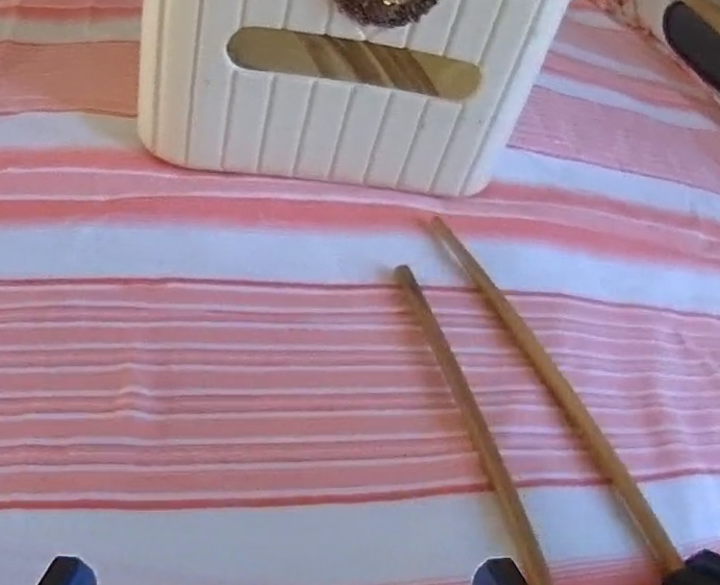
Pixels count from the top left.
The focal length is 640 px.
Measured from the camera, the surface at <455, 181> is 0.280 m away.
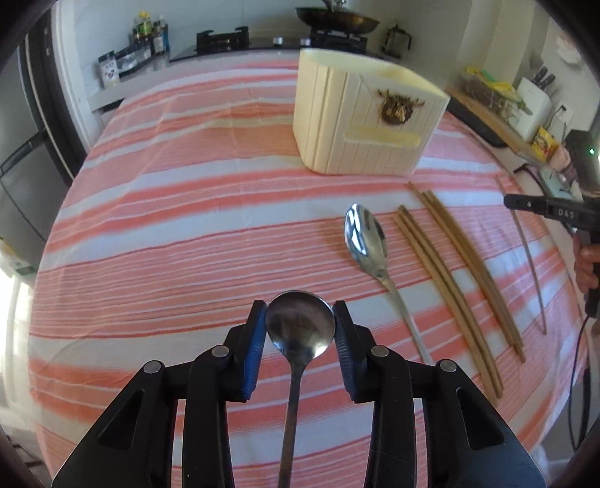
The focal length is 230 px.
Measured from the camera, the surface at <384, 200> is 0.241 m away.
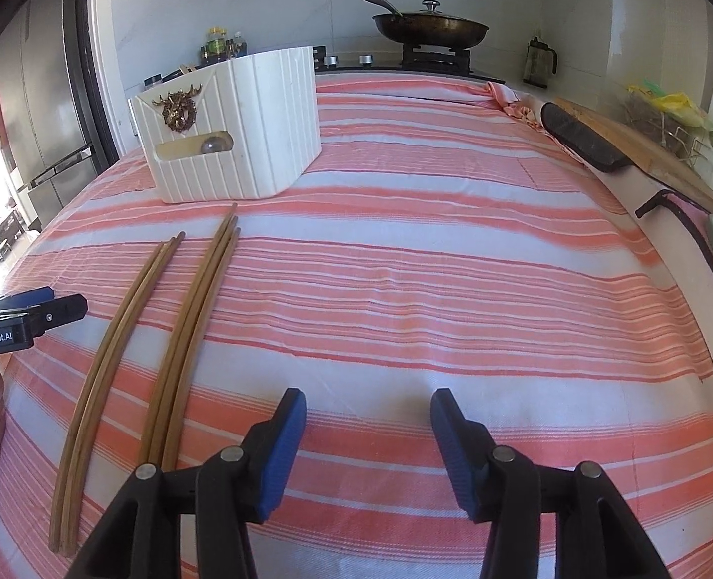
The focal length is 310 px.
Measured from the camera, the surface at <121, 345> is 0.139 m away.
